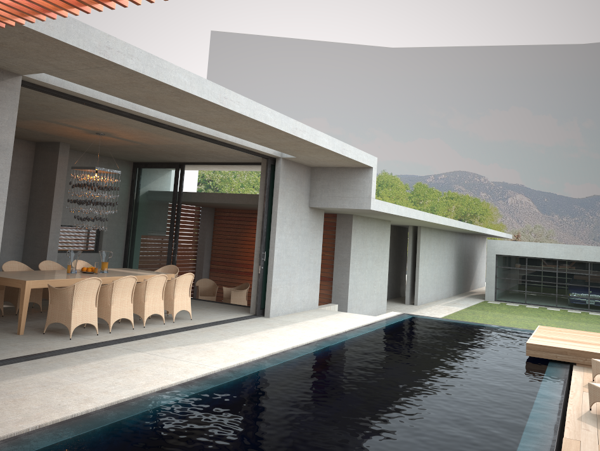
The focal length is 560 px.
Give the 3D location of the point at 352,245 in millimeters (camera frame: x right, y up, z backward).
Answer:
(1440, -531, -15362)

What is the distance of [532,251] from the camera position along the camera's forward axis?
25.3 metres

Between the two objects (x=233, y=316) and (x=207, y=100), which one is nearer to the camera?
(x=207, y=100)

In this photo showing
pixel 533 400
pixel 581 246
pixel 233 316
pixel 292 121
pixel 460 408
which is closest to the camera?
pixel 460 408

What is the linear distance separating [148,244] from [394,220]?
24.4 ft

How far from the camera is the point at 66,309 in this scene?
8089 millimetres

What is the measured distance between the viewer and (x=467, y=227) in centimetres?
2195

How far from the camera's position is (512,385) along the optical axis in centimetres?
736

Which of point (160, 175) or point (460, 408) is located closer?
point (460, 408)

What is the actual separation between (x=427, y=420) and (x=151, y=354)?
12.3ft

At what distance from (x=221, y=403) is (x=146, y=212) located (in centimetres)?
919

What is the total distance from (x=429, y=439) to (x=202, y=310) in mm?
7289

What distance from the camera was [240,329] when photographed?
9.97m

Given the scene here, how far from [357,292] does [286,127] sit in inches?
320

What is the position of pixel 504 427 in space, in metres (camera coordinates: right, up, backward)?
(1.98, -1.95, -5.64)

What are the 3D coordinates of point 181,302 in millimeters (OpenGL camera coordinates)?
(-2126, -1365, -10175)

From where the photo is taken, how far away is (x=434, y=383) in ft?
23.5

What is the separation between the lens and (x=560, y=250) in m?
24.7

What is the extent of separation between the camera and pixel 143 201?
14.2 metres

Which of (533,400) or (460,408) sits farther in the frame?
(533,400)

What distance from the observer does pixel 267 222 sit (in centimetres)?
1165

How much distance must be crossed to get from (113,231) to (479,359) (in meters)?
9.23

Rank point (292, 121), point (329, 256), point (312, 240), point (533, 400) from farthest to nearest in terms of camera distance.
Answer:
1. point (329, 256)
2. point (312, 240)
3. point (292, 121)
4. point (533, 400)
